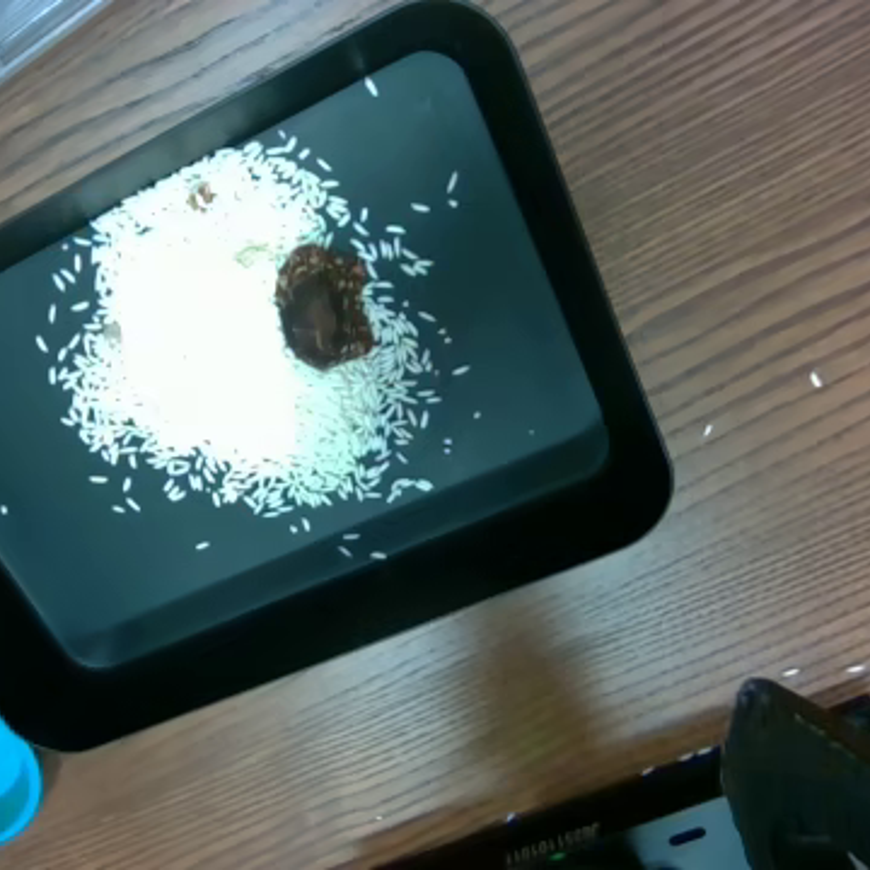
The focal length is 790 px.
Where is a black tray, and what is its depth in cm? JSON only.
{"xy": [107, 627], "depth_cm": 34.1}
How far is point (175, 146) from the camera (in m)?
0.268
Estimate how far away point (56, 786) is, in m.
0.379
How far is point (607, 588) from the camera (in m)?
0.325
